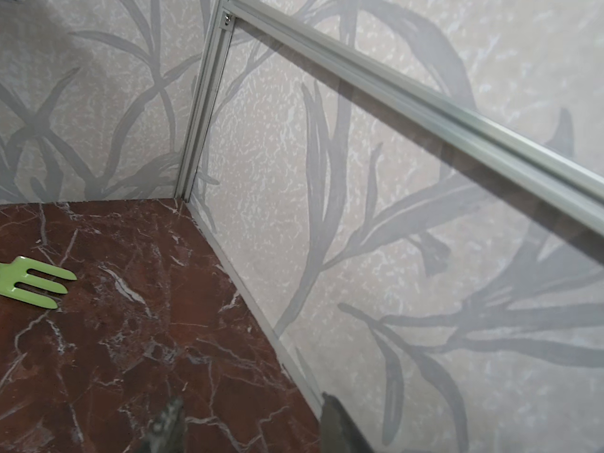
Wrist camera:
- Depth estimate for pixel (x=493, y=262), please.
- 13.5 inches
- Find the difference in distance from the camera, pixel (x=223, y=32) versus pixel (x=332, y=421).
- 18.9 inches
- Looking at this photo, what's the depth of pixel (x=293, y=420)?
- 17.3 inches
- Distance from camera: which is greater, pixel (x=399, y=394) or pixel (x=483, y=53)?
- pixel (x=399, y=394)
- What's the as-the-crow-flies distance from pixel (x=483, y=53) to pixel (x=332, y=421)?
- 14.1 inches
- So how far away from us is pixel (x=101, y=97) in this picture?
- 20.4 inches
- How much is the distance from pixel (x=399, y=394) to pixel (x=293, y=420)?
- 5.7 inches
